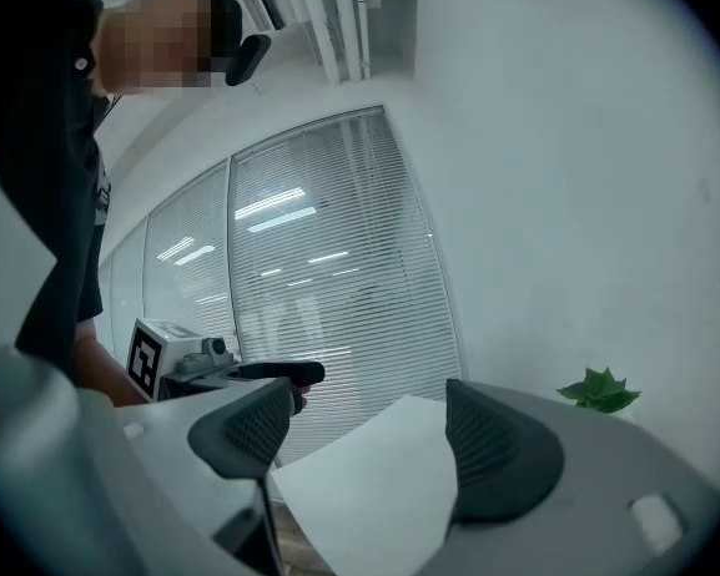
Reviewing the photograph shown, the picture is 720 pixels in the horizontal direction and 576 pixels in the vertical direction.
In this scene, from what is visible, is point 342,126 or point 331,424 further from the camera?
point 342,126

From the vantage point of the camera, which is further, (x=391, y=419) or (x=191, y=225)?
(x=191, y=225)

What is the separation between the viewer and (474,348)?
77.0 cm

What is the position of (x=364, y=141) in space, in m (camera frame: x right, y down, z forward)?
(0.028, -0.869, 0.952)

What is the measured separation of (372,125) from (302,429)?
5.941 ft

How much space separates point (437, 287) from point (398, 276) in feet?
0.614

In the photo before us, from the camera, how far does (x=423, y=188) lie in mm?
863

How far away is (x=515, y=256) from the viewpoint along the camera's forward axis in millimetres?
758

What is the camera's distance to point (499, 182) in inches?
30.47

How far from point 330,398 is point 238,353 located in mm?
547

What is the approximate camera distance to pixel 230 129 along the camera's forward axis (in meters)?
1.099

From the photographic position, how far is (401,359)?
82.5 centimetres

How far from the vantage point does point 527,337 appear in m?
0.721

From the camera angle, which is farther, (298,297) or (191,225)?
(191,225)

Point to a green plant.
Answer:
(602, 392)

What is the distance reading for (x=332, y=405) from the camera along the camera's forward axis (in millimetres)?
841

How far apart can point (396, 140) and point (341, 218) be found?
23.62 inches

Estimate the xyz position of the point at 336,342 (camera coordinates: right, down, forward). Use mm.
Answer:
(-112, 256, 868)
